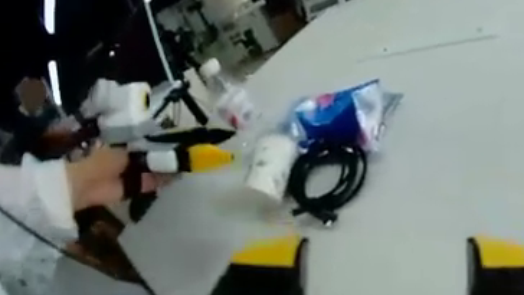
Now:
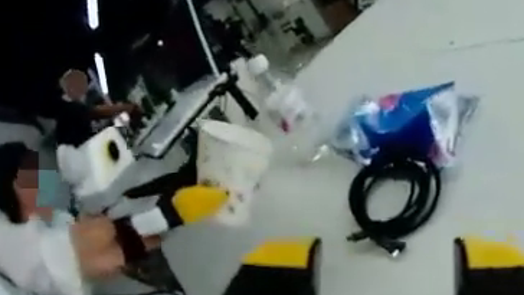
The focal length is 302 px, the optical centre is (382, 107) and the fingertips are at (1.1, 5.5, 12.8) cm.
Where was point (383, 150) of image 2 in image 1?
[318, 140]
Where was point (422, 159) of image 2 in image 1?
[351, 145]
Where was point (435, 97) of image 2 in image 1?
[361, 91]
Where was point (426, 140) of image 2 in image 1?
[354, 128]
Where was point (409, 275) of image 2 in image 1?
[341, 241]
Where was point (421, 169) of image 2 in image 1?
[350, 154]
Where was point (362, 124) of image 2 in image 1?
[300, 119]
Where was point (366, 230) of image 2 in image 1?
[304, 206]
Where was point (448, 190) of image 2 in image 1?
[373, 170]
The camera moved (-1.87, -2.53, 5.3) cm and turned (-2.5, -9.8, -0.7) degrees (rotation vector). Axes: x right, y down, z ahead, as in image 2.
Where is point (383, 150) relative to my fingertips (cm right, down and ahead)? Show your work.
Same point in image 1: (318, 140)
Lens distortion: small
Without the rotation = (318, 140) rotated by (2.5, 9.8, 0.7) degrees = (370, 126)
Shift in y = 126 − 150 = -24 px
Pixels from centre = 126 − 107 = 19 px
Depth = (focal length × move down − pixels from centre × move ahead) / shift = (302 × (-2.53) − 19 × 5.3) / (-24) = (-764.06 − 100.7) / (-24) = -864.76 / (-24) = 36.0 cm
Right of the camera = (x − centre x) × depth / focal length = (383 − 382) × 36.0 / 302 = 0.1 cm
Down from the camera = (y − centre y) × depth / focal length = (150 − 107) × 36.0 / 302 = 5.1 cm
From the fingertips = (right, down, depth) − fingertips = (0.1, 5.1, 36.0) − (1.1, 5.5, 12.8) = (-1.0, -0.4, 23.2) cm
Between the fingers? no
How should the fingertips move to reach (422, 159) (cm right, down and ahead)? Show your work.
Same point in image 1: (351, 145)
Lens distortion: small
Without the rotation = (351, 145) rotated by (2.5, 9.8, 0.7) degrees = (402, 131)
Shift in y = 131 − 159 = -28 px
Pixels from centre = 131 − 107 = 24 px
Depth = (focal length × move down − pixels from centre × move ahead) / shift = (302 × (-2.53) − 24 × 5.3) / (-28) = (-764.06 − 127.2) / (-28) = -891.26 / (-28) = 31.8 cm
Right of the camera = (x − centre x) × depth / focal length = (422 − 382) × 31.8 / 302 = 4.2 cm
Down from the camera = (y − centre y) × depth / focal length = (159 − 107) × 31.8 / 302 = 5.5 cm
From the fingertips = (right, down, depth) − fingertips = (4.2, 5.5, 31.8) − (1.1, 5.5, 12.8) = (3.1, 0.0, 19.0) cm
Between the fingers? no
